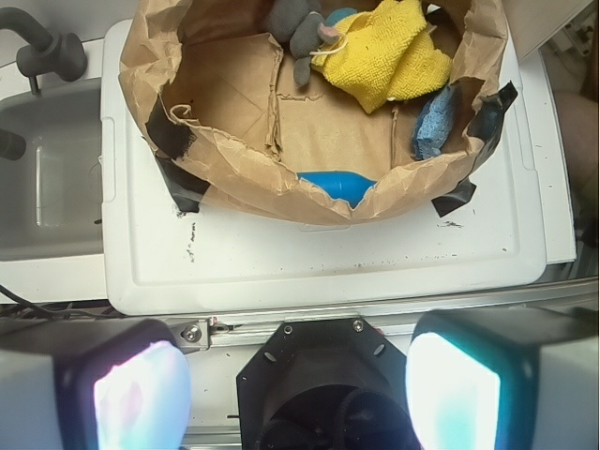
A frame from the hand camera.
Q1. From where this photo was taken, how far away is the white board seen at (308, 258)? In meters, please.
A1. I'd estimate 0.276 meters.

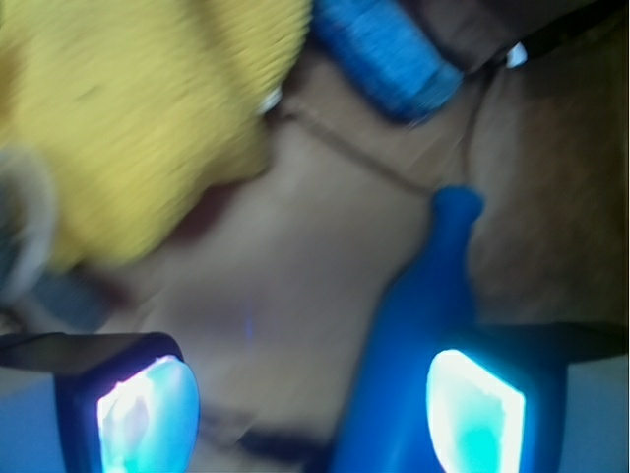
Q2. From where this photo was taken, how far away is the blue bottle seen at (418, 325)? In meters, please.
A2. I'd estimate 0.099 meters.

